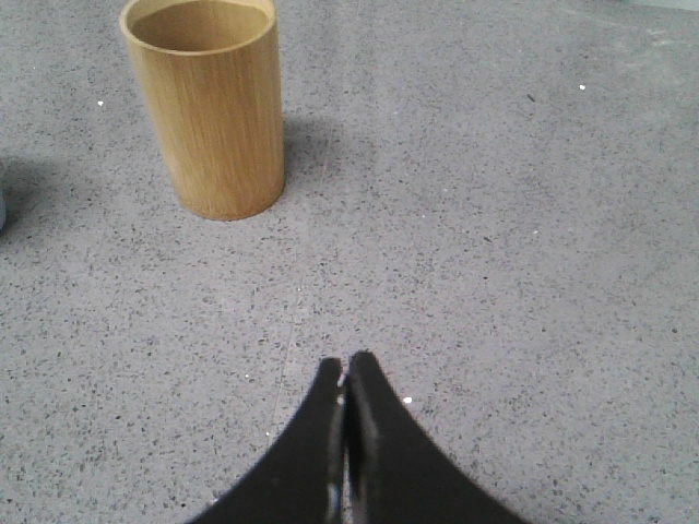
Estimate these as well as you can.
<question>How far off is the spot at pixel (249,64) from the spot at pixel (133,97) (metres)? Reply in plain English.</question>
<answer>Close to 0.202 m.</answer>
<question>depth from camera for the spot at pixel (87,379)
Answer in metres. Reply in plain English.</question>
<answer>About 0.298 m.</answer>
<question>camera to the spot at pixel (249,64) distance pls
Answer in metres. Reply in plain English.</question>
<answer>Roughly 0.288 m.</answer>
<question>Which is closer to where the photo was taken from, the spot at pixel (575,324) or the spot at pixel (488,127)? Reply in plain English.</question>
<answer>The spot at pixel (575,324) is closer.</answer>
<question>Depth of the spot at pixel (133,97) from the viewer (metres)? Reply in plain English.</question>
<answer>About 0.446 m.</answer>
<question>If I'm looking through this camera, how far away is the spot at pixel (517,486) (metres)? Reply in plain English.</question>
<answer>Approximately 0.275 m.</answer>
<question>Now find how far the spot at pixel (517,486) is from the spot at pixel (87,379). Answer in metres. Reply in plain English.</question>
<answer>About 0.235 m, straight-line.</answer>
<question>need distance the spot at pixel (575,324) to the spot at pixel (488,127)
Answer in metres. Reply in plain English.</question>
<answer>0.187 m</answer>
